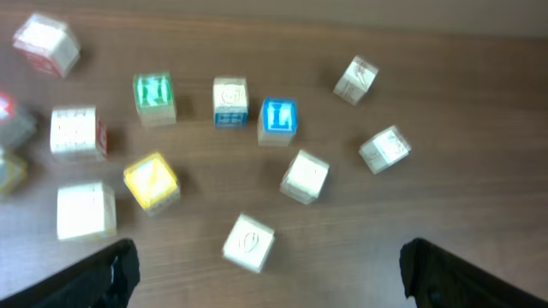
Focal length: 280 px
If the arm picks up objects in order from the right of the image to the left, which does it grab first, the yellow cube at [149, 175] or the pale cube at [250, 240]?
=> the pale cube
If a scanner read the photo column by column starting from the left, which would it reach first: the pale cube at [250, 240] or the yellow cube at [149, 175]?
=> the yellow cube
